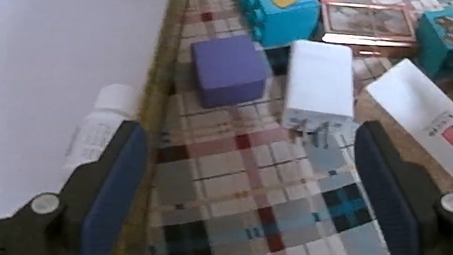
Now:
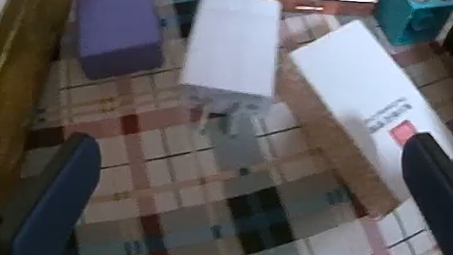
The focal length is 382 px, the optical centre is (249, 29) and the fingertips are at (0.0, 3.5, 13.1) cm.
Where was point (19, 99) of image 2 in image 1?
[157, 122]
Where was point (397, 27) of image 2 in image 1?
[435, 65]
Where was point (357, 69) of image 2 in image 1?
[416, 95]
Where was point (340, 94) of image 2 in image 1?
[405, 112]
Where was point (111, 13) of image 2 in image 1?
[222, 57]
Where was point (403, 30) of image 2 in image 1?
[439, 67]
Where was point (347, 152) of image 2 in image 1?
[411, 153]
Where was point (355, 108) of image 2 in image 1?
[417, 121]
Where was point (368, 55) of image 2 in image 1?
[422, 85]
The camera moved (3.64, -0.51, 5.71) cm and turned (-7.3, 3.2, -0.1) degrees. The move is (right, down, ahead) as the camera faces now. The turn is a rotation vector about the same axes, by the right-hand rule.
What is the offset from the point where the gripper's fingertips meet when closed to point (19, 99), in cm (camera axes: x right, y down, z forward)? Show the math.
Same point in image 1: (157, 122)
Lens distortion: too large to triangulate
Depth by eye: about 13.6 cm
Right of the camera: about -9.5 cm
Down from the camera: about 2.9 cm
From the fingertips = (right, down, depth) - fingertips = (-9.5, 2.9, 13.6) - (0.0, 3.5, 13.1) = (-9.5, -0.6, 0.5) cm
Between the fingers? no
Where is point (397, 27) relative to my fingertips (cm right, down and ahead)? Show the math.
Same point in image 1: (435, 65)
Lens distortion: too large to triangulate
Depth by eye: about 18.9 cm
Right of the camera: about 7.7 cm
Down from the camera: about -0.1 cm
From the fingertips = (right, down, depth) - fingertips = (7.7, -0.1, 18.9) - (0.0, 3.5, 13.1) = (7.7, -3.6, 5.8) cm
Between the fingers? no
